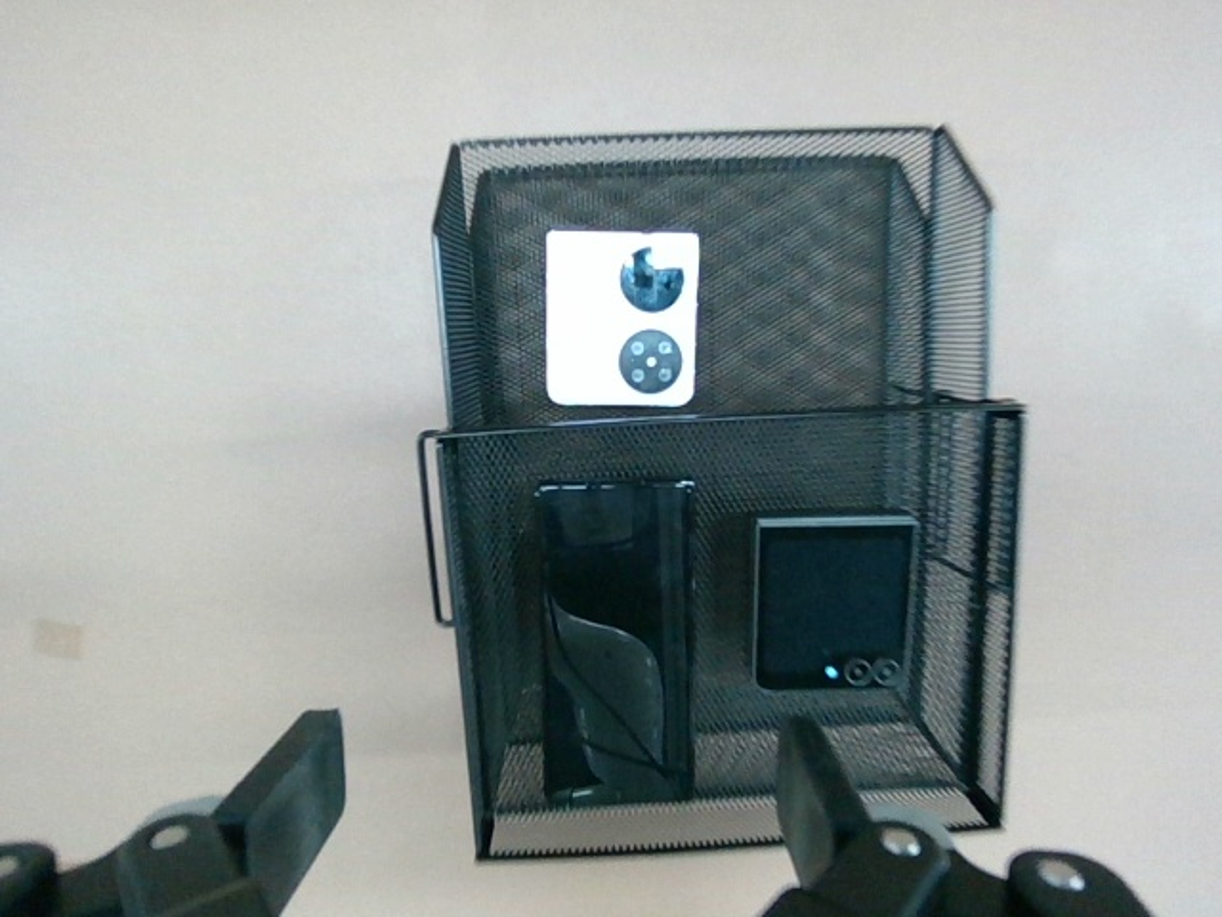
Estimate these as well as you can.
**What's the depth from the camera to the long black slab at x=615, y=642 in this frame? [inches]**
Roughly 13 in from the viewpoint.

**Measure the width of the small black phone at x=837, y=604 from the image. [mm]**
Looks like 72 mm.

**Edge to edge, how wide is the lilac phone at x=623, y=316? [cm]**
I'd estimate 7 cm.

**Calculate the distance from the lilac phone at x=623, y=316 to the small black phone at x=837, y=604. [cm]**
17 cm or so.

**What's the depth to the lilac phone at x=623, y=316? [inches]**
That's 14 in.

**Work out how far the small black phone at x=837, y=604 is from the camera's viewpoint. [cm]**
Approximately 34 cm.

